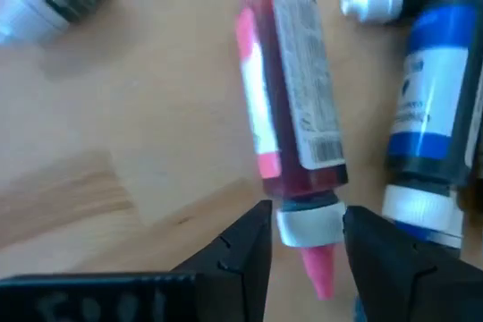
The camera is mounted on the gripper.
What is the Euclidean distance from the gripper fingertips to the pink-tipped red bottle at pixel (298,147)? 26 mm.
